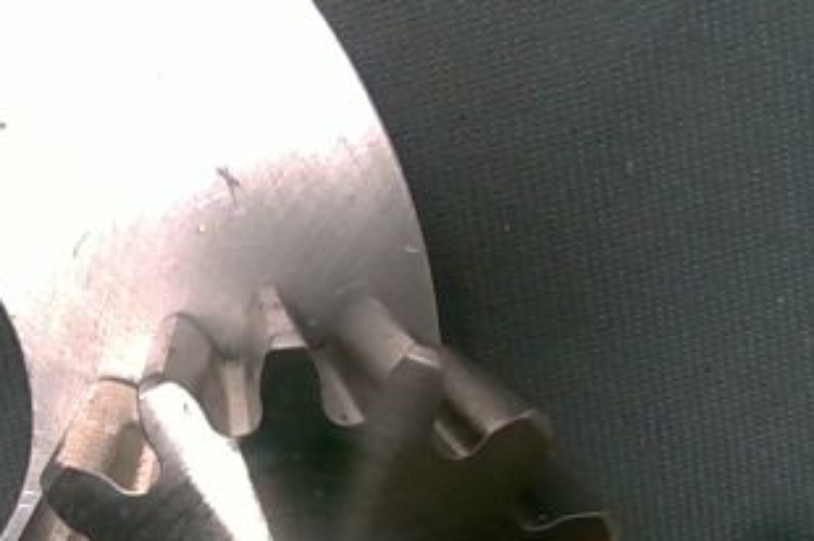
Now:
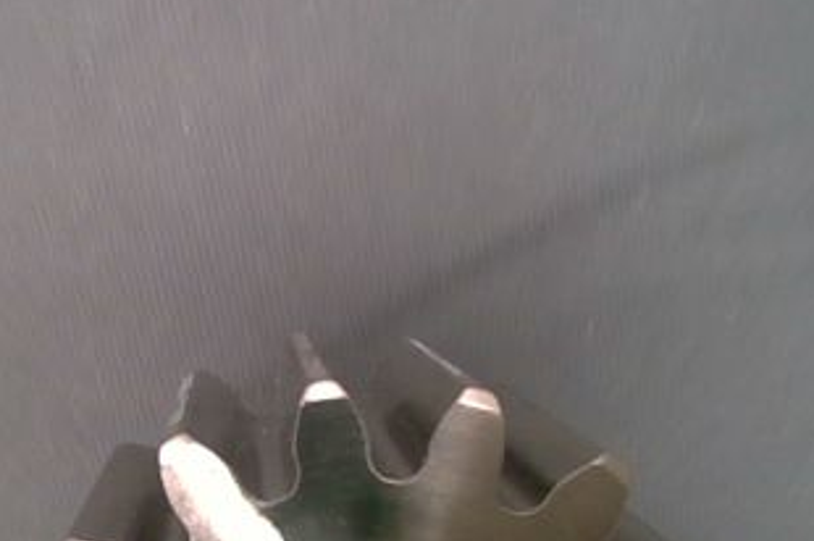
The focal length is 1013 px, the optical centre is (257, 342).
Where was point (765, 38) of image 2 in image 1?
out of view
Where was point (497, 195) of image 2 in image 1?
out of view
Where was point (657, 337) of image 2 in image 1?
out of view
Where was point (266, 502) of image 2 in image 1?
moved
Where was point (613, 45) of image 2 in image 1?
out of view
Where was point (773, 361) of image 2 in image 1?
out of view
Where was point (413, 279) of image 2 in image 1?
out of view
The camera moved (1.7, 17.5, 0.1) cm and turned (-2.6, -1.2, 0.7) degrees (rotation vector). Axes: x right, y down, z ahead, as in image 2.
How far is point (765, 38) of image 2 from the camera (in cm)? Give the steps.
In image 1: out of view, so can't triangulate
Depth ≈ 14.1 cm
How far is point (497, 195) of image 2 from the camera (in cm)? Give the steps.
In image 1: out of view, so can't triangulate
Depth ≈ 14.1 cm
